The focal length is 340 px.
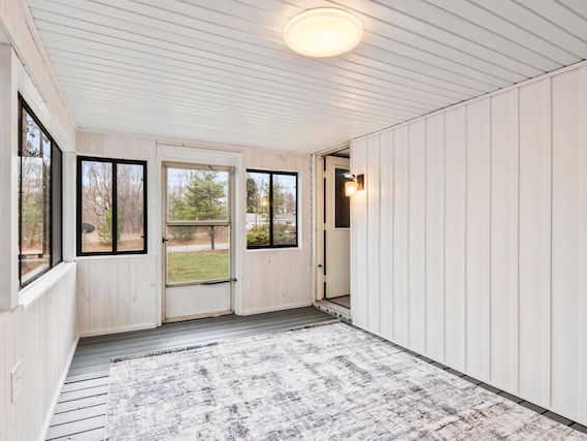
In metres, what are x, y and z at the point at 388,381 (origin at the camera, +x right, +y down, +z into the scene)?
(0.83, 1.40, 2.88)

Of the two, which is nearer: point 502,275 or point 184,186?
point 502,275

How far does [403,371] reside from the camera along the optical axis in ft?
10.1

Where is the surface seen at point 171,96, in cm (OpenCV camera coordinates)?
(-107, -109, 299)

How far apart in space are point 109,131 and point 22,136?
2257 mm

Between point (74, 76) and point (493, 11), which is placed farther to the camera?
point (74, 76)

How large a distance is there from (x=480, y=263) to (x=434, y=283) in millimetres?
547

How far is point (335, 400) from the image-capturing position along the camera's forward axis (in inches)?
103

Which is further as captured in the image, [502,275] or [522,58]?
[502,275]

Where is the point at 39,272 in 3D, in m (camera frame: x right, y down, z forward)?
(-1.95, 0.40, 2.66)

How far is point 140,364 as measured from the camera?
336cm

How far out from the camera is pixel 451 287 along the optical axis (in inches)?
125

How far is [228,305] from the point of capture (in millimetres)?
5184

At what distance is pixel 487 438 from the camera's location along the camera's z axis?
2102 mm

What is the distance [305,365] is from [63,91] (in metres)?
3.25

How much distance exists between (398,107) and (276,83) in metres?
1.27

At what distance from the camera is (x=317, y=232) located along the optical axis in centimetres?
550

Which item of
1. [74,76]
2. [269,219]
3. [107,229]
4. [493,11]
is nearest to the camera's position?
[493,11]

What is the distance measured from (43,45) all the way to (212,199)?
3012 mm

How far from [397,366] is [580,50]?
285 centimetres

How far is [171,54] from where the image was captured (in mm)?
2217

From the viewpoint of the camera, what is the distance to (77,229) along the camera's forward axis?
4.14 meters

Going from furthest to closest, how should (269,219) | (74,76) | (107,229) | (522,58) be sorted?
(269,219) → (107,229) → (74,76) → (522,58)
